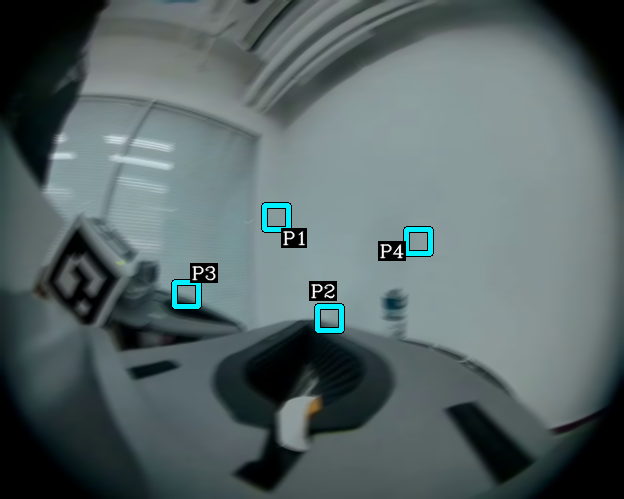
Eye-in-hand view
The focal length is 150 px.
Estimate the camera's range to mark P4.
0.573 metres
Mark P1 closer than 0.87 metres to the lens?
no
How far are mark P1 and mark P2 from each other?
0.858 metres
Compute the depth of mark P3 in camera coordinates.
0.824 metres
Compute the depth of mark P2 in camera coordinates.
0.807 metres
